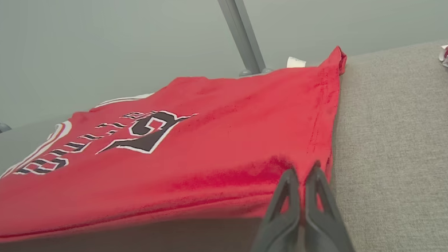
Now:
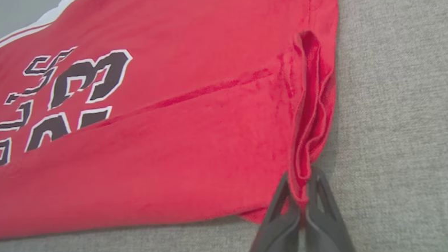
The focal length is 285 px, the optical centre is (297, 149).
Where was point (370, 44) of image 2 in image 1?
[381, 211]
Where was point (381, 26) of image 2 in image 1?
[389, 195]
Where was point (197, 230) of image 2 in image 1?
out of view
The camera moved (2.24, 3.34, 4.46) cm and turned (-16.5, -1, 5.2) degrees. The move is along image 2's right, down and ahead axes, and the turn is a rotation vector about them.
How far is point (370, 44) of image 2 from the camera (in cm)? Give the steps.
Same point in image 1: (381, 211)
Lens distortion: small
Without the rotation = (381, 211) rotated by (16.5, 1, -5.2) degrees = (387, 120)
Parallax in y = 120 - 44 = 76 px
Pixels from centre = 120 - 149 = -29 px
Depth = (focal length × move down - pixels from centre × move ahead) / parallax = (285 × 3.34 - (-29) × 4.46) / 76 = (951.9 - (-129.34)) / 76 = 1081.24 / 76 = 14.2 cm
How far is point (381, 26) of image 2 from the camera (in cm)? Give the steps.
Same point in image 1: (389, 195)
Lens distortion: small
Without the rotation = (389, 195) rotated by (16.5, 1, -5.2) degrees = (395, 104)
Parallax in y = 104 - 26 = 78 px
Pixels from centre = 104 - 149 = -45 px
Depth = (focal length × move down - pixels from centre × move ahead) / parallax = (285 × 3.34 - (-45) × 4.46) / 78 = (951.9 - (-200.7)) / 78 = 1152.6 / 78 = 14.8 cm
